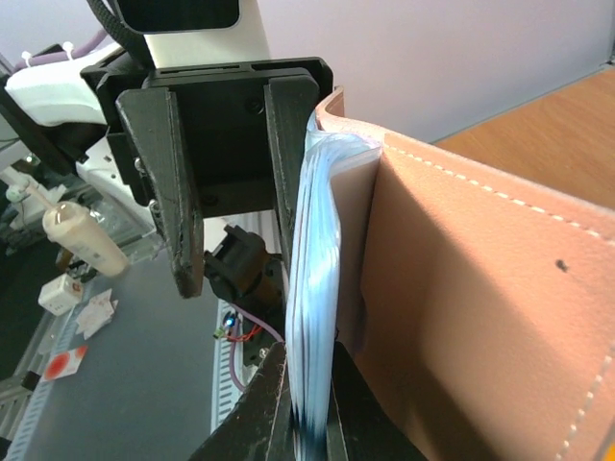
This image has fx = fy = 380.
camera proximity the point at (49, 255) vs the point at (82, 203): the point at (82, 203)
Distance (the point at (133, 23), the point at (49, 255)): 3.546m
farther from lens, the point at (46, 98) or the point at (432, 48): the point at (432, 48)
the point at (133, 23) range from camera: 0.130m
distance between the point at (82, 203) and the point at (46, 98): 0.927m
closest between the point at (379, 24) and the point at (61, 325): the point at (379, 24)
